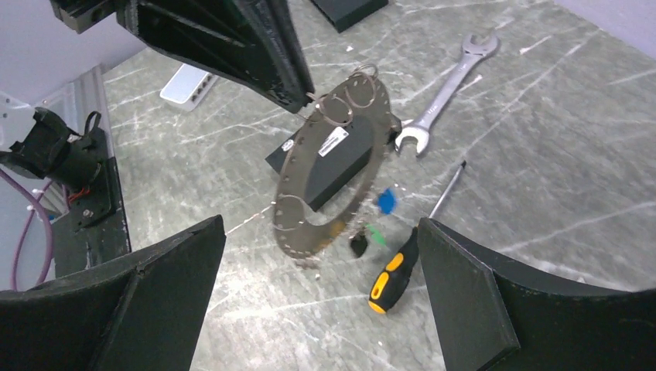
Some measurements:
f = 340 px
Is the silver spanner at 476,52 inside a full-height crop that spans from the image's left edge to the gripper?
no
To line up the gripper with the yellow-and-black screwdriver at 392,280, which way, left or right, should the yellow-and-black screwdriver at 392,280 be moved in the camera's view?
left
